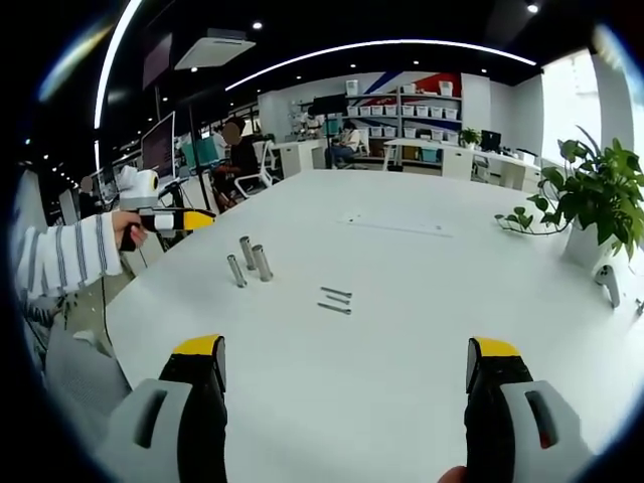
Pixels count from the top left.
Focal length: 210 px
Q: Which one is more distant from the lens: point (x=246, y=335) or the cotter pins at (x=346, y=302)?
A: cotter pins at (x=346, y=302)
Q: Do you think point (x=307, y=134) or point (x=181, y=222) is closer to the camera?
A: point (x=181, y=222)
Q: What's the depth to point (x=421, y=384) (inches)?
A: 7.2
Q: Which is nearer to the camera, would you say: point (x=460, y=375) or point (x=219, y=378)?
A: point (x=219, y=378)
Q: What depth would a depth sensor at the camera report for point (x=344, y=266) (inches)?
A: 15.1
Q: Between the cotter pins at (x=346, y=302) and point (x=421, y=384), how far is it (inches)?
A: 6.3
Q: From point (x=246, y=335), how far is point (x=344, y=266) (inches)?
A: 8.2
